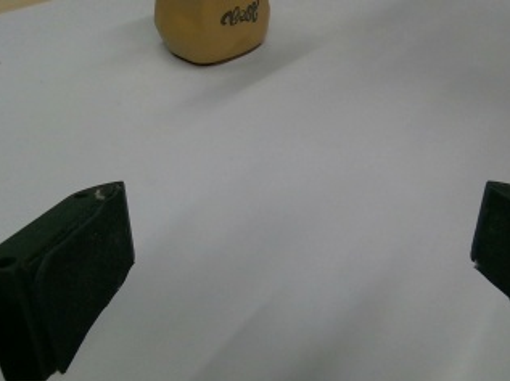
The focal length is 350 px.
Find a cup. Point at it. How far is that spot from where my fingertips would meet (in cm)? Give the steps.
Where the fingertips would meet: at (309, 199), depth ≈ 11.2 cm
Cup: at (211, 28), depth ≈ 22.9 cm
Ahead = object depth − fingertip depth = 22.9 − 11.2 = 11.7 cm
Right of the fingertips ≈ -5.4 cm
Down from the fingertips ≈ -11.1 cm
Straight-line distance = √(ahead² + right² + down²) = √(11.7² + (-5.4)² + (-11.1)²) = 17.0 cm
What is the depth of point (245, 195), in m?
0.180
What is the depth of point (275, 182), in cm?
18.7
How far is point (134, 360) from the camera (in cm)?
12.6
